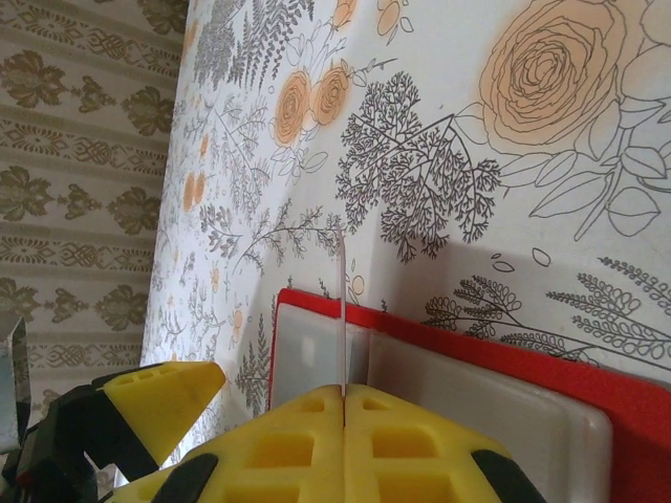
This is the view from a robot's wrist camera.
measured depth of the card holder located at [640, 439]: 7.3 cm
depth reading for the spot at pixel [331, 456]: 6.3 cm
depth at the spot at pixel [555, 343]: 9.1 cm
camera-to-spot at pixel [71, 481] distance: 17.0 cm
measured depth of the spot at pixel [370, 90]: 16.0 cm
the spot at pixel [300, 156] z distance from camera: 20.6 cm
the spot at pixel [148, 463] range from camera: 22.9 cm
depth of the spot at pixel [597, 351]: 8.4 cm
